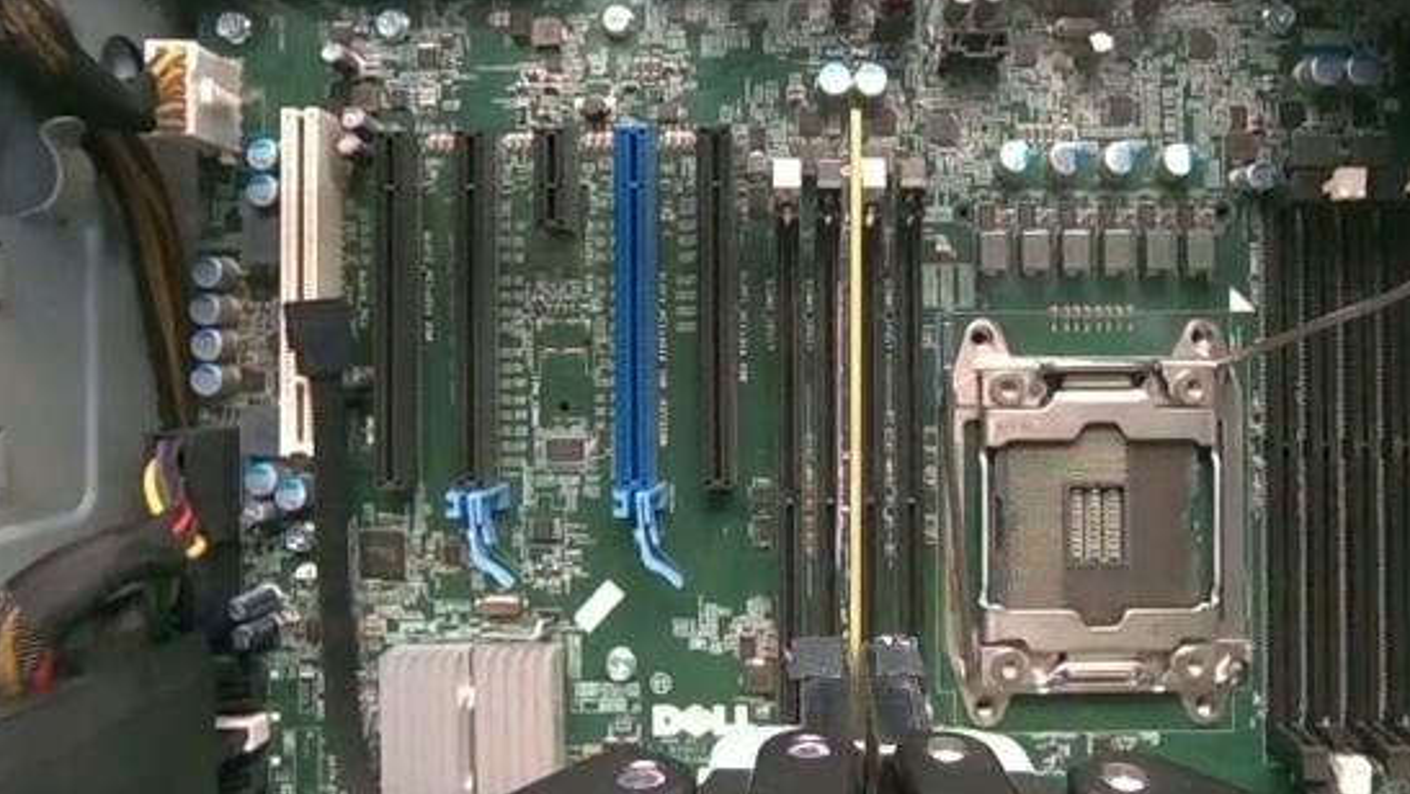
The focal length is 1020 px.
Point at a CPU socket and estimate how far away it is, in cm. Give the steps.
Position in the image: (1094, 509)
Edge pixels: (1095, 359), (1095, 692)
Span in the image = 692 - 359 = 333 px
Actual span: about 8.3 cm
Distance from the camera = focal length * actual span / span in the image = 1020 * 8.3 / 333 = 25.4 cm
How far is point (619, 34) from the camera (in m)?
0.260
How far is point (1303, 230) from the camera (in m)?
0.258
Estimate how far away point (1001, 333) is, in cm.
25.8
